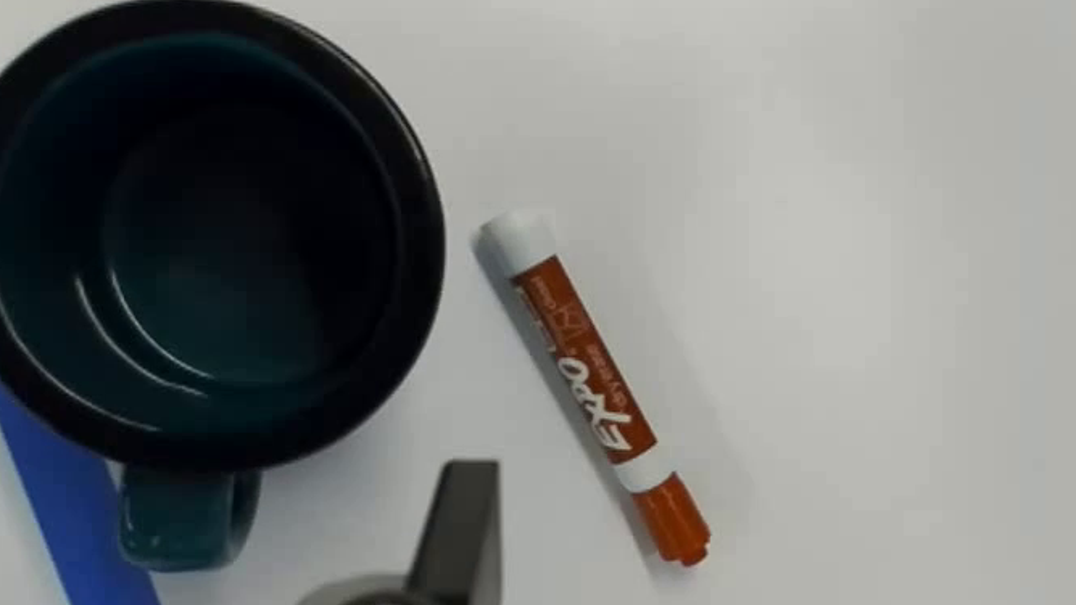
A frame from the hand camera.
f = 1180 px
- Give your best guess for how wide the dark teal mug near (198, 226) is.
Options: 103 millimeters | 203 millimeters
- 103 millimeters
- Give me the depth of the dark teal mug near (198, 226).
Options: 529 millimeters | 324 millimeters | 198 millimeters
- 324 millimeters
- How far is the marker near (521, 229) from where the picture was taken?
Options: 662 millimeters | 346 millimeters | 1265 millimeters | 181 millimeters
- 346 millimeters
